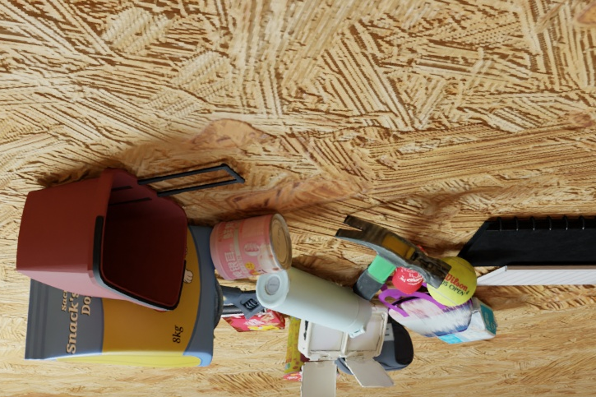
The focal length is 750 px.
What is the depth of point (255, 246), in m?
0.82
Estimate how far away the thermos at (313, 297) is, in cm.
109.5
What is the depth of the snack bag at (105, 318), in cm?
86.4
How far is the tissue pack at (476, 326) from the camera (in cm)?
129.5
